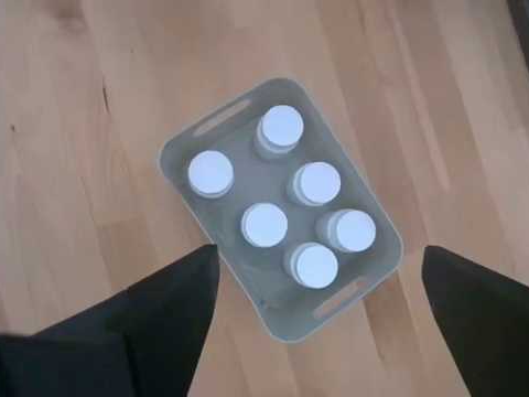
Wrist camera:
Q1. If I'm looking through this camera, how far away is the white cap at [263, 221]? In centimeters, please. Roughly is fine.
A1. 30 cm

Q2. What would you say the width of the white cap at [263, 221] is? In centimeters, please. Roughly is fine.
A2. 4 cm

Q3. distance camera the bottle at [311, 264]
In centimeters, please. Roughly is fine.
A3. 30 cm

